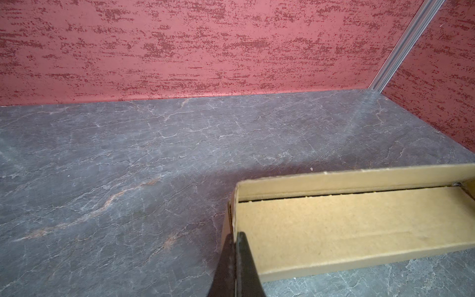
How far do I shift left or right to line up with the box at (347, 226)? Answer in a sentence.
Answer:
It's 78 mm to the right.
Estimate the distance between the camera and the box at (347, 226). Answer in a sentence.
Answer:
Its depth is about 115 mm.
